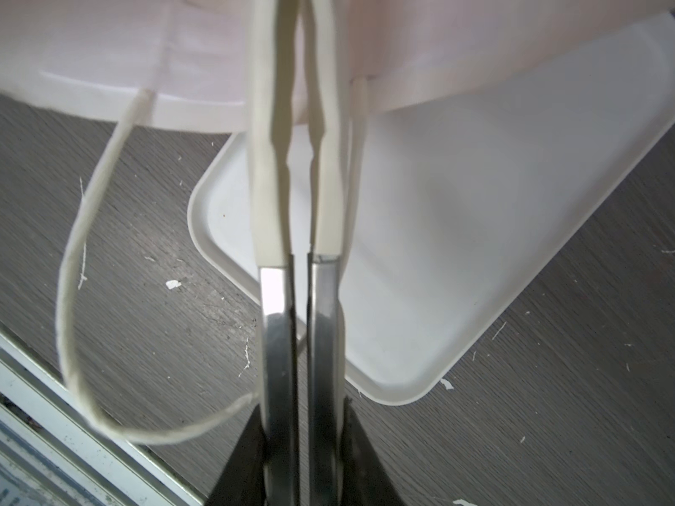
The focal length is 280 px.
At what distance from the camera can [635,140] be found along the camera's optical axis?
0.735 ft

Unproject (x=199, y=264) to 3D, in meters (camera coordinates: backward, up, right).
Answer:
(-0.204, -0.008, -0.106)

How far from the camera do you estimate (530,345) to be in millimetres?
245

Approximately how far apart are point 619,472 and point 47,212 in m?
0.502

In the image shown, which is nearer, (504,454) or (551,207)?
(551,207)

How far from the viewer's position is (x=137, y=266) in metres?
0.199

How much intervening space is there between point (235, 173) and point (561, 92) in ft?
0.762

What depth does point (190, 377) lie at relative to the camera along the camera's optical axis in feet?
0.704

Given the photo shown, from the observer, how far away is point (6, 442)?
200mm

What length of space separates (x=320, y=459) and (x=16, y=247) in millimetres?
273

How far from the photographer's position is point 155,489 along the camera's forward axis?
0.730 ft

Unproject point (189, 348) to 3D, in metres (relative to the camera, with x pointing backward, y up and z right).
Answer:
(-0.211, -0.071, -0.118)

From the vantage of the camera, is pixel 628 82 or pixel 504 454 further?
pixel 504 454

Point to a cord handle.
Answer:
[87,209]

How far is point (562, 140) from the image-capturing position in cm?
22.1

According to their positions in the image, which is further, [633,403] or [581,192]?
[633,403]

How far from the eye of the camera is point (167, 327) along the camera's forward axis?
207mm

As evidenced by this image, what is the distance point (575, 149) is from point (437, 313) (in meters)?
0.144
